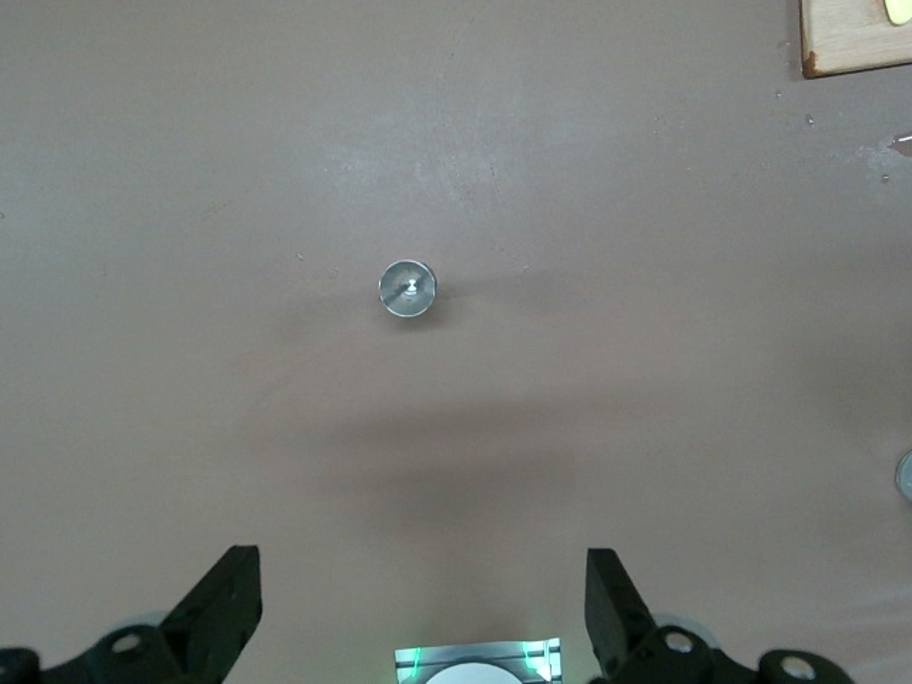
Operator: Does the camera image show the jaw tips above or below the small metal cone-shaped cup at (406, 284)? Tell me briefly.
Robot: In the camera image, the jaw tips are below the small metal cone-shaped cup at (406, 284).
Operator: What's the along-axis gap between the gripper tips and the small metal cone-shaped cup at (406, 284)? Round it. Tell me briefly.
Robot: The small metal cone-shaped cup at (406, 284): 12 inches.
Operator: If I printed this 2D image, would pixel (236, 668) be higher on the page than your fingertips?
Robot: No.
